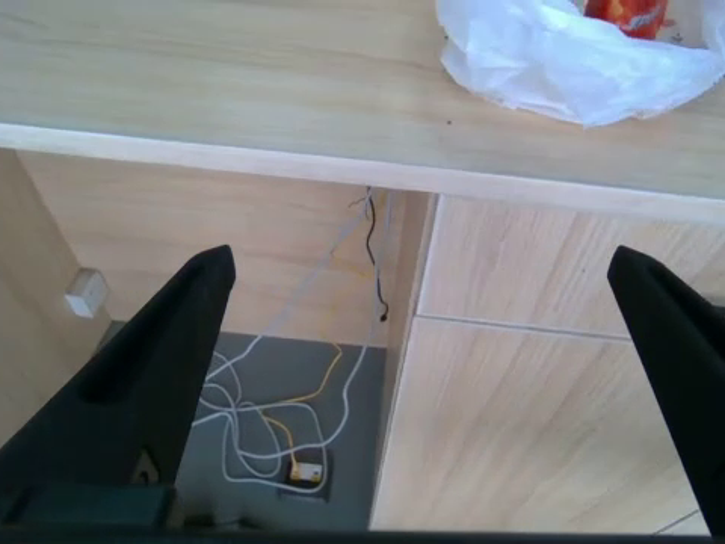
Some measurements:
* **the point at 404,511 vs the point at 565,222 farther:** point at 404,511
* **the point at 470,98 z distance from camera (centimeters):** 37.2
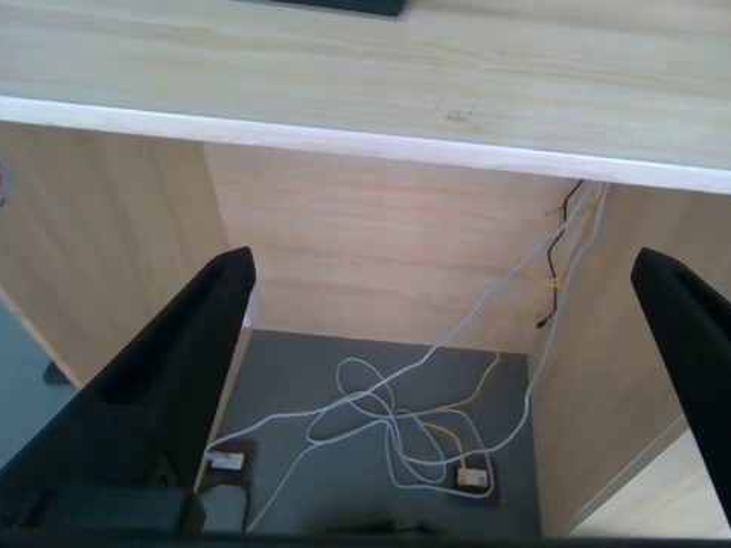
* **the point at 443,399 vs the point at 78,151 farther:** point at 443,399
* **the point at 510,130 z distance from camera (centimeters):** 33.5
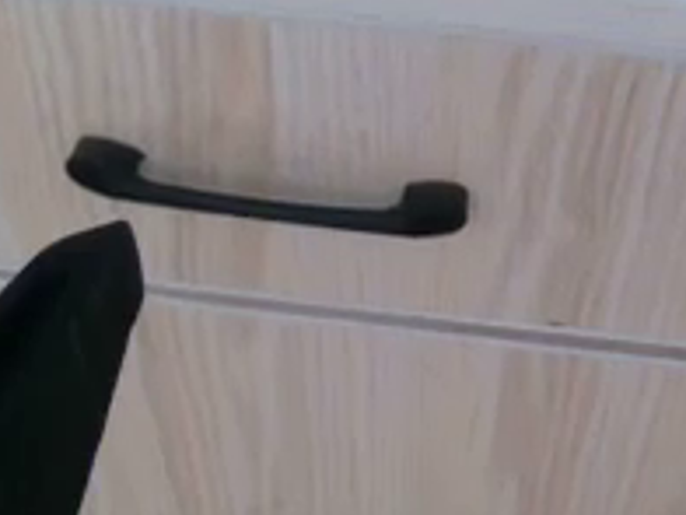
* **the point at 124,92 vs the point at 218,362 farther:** point at 218,362
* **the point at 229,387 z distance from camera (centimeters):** 47.6
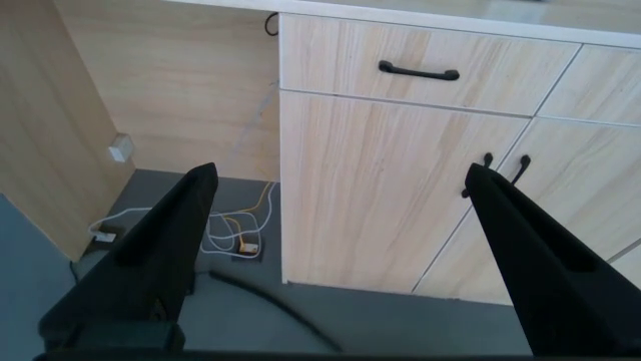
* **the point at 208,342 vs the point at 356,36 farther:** point at 208,342
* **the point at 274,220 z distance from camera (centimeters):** 137.1
